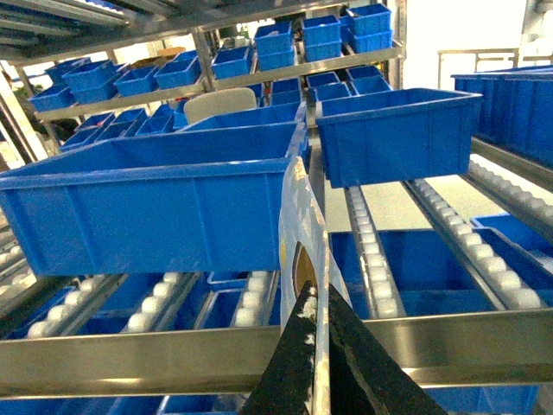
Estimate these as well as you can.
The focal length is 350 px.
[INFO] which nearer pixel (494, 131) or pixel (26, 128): Pixel (494, 131)
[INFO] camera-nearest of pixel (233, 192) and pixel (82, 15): Pixel (233, 192)
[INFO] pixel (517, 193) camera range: 684 mm
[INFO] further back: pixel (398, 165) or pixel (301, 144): Pixel (398, 165)
